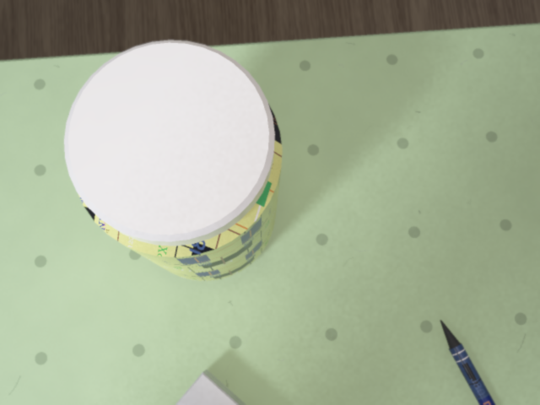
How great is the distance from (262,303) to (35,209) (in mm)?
140

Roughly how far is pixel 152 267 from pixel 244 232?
0.135 metres

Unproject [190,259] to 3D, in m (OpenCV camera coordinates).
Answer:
(-0.030, 0.021, 0.229)

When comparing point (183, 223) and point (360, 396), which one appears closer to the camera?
point (183, 223)

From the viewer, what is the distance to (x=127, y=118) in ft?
0.679

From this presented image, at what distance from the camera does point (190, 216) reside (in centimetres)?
20.1

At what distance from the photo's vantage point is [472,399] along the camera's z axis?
32.9 centimetres

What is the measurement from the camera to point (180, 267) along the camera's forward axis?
25.6 centimetres

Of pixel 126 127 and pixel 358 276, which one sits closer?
pixel 126 127

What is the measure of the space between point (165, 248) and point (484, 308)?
8.01 inches

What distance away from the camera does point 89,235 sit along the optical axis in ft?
1.129

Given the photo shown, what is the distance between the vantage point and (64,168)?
1.154ft

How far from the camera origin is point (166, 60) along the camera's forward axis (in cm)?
21.1

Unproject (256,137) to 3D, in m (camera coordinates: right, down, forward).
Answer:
(-0.004, -0.022, 0.206)

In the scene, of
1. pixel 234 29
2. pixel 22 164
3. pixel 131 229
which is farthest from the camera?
pixel 234 29

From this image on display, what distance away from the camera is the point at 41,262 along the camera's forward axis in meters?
0.341

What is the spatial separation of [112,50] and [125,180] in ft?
3.820
